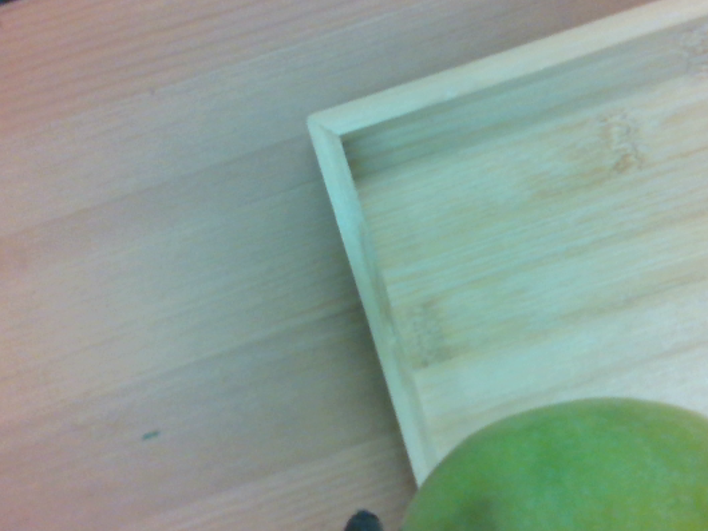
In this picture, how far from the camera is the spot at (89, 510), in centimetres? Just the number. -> 27.5
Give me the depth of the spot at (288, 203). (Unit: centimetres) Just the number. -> 27.4
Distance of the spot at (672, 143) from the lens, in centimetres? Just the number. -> 27.5
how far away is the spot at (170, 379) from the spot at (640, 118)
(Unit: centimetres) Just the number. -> 18.1
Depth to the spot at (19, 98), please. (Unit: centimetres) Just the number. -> 27.1
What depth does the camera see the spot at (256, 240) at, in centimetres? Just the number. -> 27.4
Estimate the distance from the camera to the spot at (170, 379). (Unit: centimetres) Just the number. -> 27.4
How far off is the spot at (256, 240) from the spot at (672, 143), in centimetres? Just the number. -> 14.6
